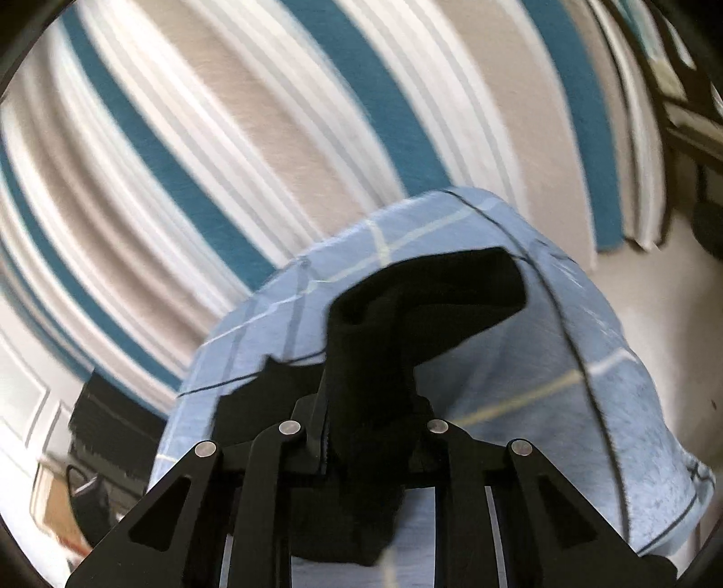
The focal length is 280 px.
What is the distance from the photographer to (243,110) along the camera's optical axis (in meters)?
0.393

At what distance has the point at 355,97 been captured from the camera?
1.304ft

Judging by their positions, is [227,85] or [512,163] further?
[512,163]

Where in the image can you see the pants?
(407, 317)

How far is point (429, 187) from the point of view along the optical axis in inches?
19.75

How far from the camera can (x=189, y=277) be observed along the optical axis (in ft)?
2.114

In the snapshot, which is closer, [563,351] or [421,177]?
[563,351]

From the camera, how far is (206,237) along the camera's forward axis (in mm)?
563

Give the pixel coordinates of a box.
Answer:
(91, 457)

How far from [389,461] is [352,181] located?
1.708 feet

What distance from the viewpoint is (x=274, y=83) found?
369mm

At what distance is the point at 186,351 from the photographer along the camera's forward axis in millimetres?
761

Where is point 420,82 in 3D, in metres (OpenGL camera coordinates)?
(0.112, 0.404, -0.385)

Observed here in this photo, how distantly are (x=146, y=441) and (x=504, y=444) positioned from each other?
1517mm

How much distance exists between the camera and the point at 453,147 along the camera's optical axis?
0.467 m

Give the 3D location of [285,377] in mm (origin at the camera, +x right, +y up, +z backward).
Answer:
(-84, -84, -303)

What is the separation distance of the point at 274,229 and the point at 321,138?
23.0 centimetres

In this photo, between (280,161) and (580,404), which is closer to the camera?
(580,404)

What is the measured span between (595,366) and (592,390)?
0.020 m
